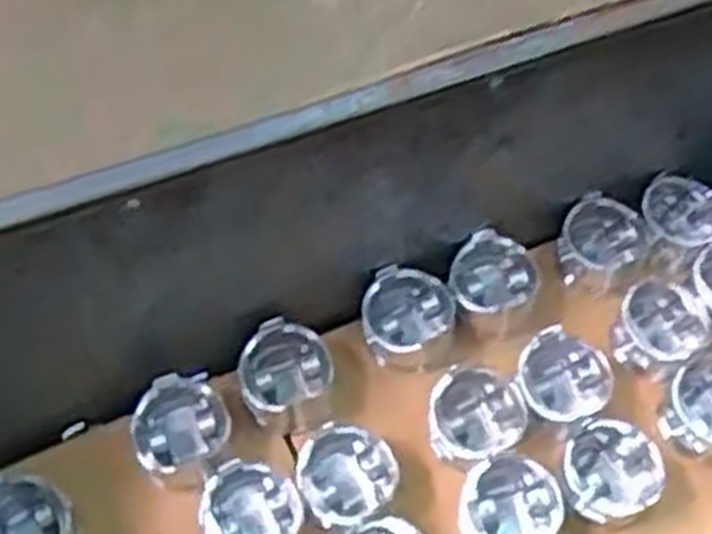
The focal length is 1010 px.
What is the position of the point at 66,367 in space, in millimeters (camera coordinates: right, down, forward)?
(-205, 72, 730)

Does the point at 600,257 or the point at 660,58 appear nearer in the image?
the point at 660,58

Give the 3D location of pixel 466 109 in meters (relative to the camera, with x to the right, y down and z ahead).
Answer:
(0.074, -0.105, 0.676)

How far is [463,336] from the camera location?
83.0 centimetres

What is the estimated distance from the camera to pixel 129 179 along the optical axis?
0.615 metres

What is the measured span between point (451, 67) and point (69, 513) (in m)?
0.422

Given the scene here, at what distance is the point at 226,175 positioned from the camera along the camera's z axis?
0.631 m

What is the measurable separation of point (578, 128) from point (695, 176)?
18.4cm

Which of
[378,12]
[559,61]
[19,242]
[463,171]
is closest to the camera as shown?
[19,242]

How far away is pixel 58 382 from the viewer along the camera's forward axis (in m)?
0.744

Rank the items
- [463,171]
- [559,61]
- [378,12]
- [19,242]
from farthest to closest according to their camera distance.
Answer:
[378,12]
[463,171]
[559,61]
[19,242]

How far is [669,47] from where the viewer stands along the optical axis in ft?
2.342

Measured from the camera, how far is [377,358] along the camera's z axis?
851 millimetres

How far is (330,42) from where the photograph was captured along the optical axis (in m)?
1.835

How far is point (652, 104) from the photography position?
2.553 feet

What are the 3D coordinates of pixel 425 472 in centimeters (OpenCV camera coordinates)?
(5.6, 16.4, 80.5)

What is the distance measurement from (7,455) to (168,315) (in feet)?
0.602

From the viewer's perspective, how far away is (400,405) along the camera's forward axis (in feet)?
2.711

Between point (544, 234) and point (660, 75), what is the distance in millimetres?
193

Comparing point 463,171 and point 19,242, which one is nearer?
point 19,242

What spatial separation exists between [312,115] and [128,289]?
0.568ft

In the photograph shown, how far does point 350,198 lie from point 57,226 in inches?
8.06

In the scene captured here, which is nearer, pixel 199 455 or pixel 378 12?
pixel 199 455
